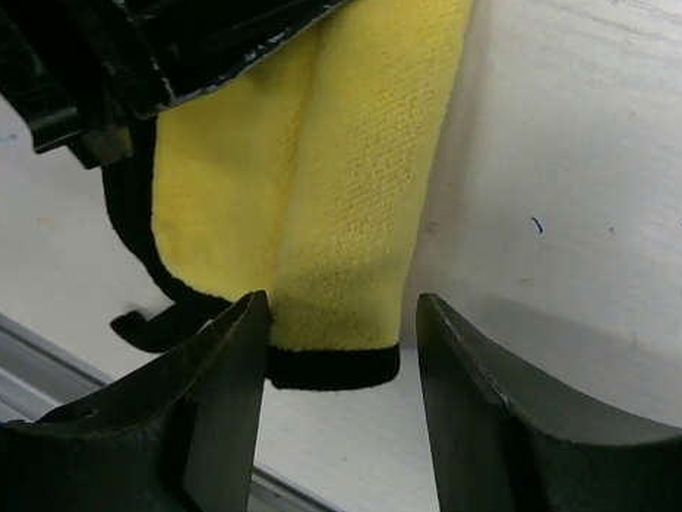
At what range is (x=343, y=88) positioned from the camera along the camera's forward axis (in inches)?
5.95

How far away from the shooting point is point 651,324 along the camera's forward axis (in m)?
0.158

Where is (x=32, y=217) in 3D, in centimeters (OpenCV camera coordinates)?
(-13.1, -1.7, 24.4)

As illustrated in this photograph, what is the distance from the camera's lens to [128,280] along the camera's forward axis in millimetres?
231

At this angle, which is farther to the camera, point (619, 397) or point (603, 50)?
point (619, 397)

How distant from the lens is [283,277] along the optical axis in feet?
0.532

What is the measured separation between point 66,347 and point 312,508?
12.8cm

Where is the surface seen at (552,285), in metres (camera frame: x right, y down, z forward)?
(0.061, 0.009, 0.166)

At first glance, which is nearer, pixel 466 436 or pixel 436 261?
pixel 466 436

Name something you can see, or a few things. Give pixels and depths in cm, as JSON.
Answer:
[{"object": "dark brown hem", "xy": [335, 369], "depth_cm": 15.8}]

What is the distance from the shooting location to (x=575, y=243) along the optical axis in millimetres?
161

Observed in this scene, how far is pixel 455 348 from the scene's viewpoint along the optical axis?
0.341 feet

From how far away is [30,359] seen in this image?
26.7cm

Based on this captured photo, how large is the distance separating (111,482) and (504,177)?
0.448 feet

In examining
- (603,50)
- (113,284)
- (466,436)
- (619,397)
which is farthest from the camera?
(113,284)

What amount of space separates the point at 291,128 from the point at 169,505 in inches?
4.71

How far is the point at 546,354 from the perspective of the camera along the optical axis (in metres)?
0.172

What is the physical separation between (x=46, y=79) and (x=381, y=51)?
0.263 ft
